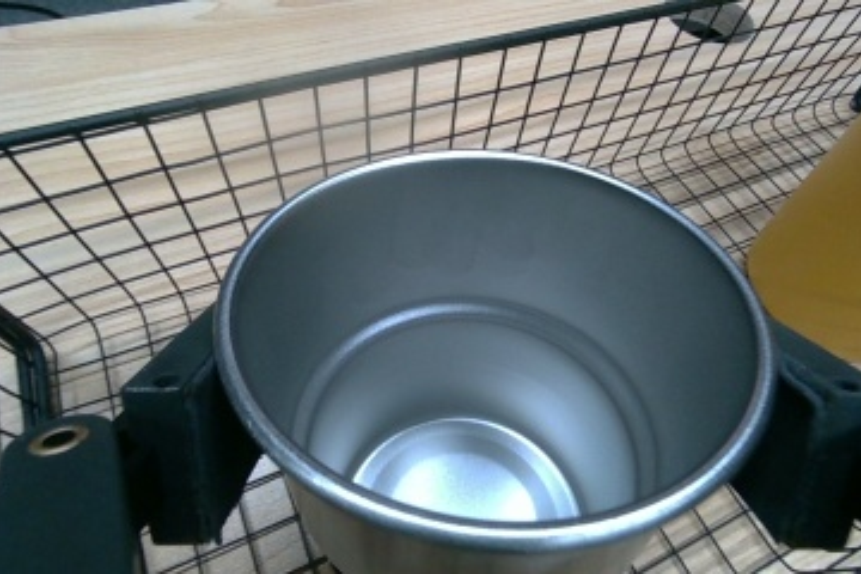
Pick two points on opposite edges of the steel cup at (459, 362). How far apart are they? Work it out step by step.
Physical size ≈ 6.7 cm
Opposite edges: (216, 362), (773, 362)
Size in the image = 773 − 216 = 557 px
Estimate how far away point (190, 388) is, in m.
0.064
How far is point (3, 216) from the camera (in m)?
0.181
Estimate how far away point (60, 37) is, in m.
0.232
